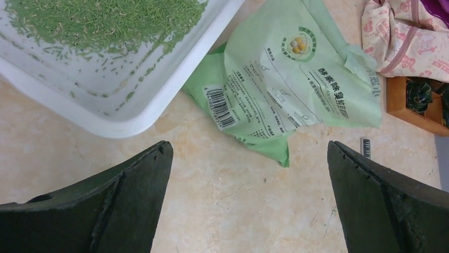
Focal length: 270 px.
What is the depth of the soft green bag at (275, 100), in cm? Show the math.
Actual span ≈ 20.2 cm
Endpoints: (233, 135), (347, 43)
Apparent span = √((347 − 233)² + (135 − 43)²) = 146 px
Distance from the camera = focal length × actual span / apparent span = 270 × 20.2 / 146 = 37.4 cm
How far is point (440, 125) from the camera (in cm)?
72.3
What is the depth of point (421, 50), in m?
0.629
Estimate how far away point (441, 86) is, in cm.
72.6
